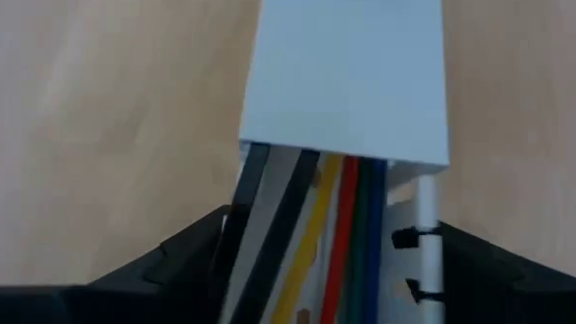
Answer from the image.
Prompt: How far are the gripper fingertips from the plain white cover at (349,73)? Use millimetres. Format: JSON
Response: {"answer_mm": 51}

